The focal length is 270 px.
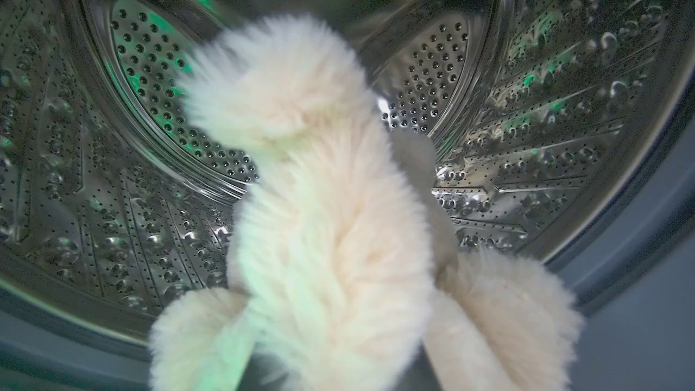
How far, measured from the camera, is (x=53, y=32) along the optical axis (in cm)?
22.4

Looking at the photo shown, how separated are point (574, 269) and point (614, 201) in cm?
3.8

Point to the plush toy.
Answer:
[336,244]

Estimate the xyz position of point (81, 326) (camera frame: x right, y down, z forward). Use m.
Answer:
(-0.136, 0.071, 0.131)

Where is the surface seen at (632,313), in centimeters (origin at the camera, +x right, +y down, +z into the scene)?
(11.6, 4.9, 9.9)

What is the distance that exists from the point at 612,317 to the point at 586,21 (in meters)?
0.23

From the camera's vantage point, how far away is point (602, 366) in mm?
101

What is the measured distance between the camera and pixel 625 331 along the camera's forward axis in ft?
0.33

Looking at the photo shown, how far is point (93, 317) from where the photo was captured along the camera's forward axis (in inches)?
5.41

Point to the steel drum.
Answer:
[542, 136]

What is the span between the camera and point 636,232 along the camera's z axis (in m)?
0.11

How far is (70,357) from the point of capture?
119mm

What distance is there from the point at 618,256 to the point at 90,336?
25.9cm

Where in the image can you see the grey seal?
(646, 233)

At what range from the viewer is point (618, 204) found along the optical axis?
11.9 cm

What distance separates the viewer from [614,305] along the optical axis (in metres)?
0.11
